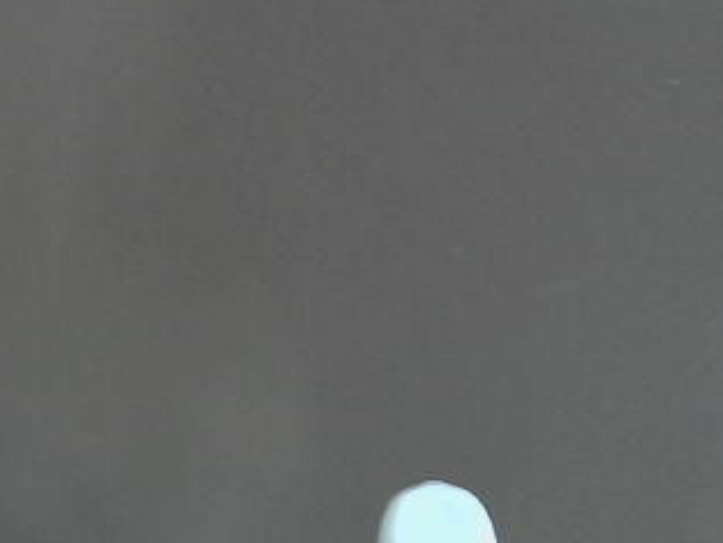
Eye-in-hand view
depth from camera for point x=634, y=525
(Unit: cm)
~26.0 cm.
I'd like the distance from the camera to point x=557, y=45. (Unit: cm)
~26.7 cm.
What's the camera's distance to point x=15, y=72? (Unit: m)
~0.298 m.
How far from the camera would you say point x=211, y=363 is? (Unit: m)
~0.283 m.
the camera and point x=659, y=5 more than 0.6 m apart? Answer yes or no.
No.
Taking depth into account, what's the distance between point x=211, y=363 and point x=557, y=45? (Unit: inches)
~4.8 in.
